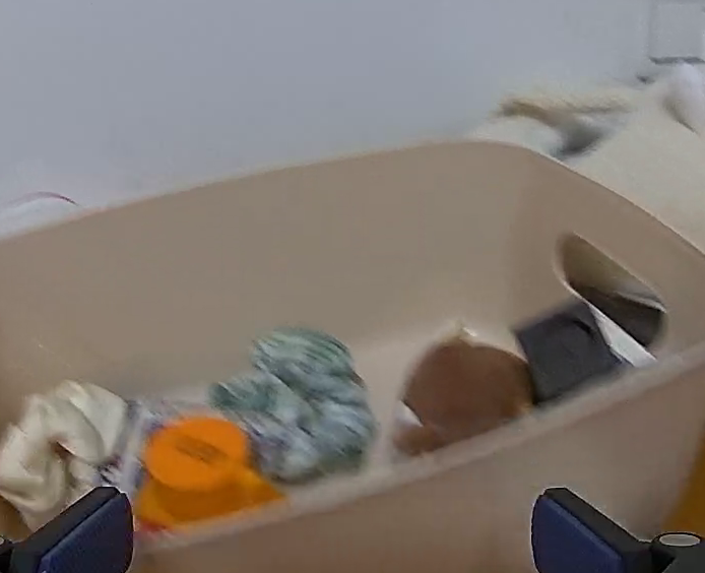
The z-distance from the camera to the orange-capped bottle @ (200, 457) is 25 cm.
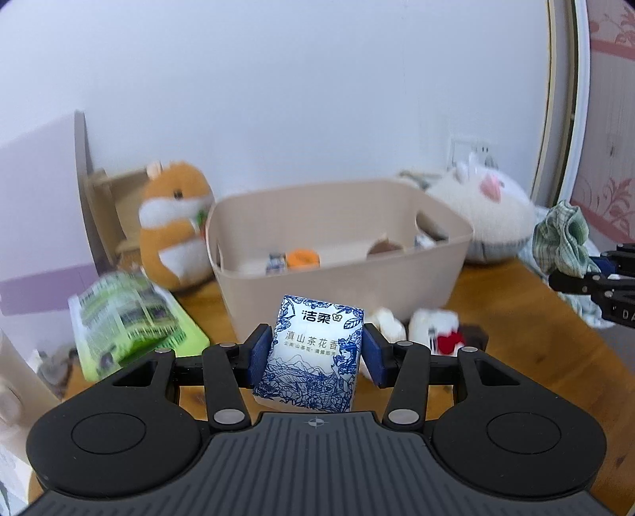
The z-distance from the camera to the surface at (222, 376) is 8 cm.
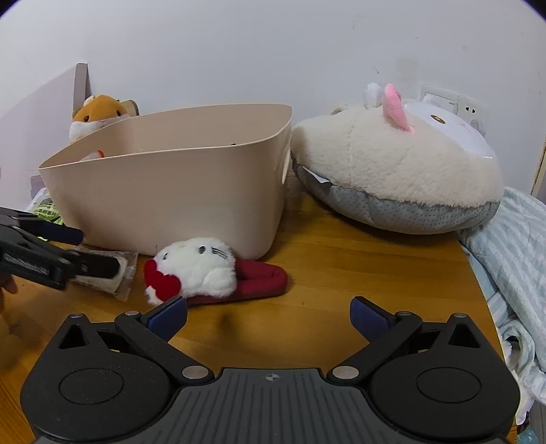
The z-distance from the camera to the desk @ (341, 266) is 24 cm.
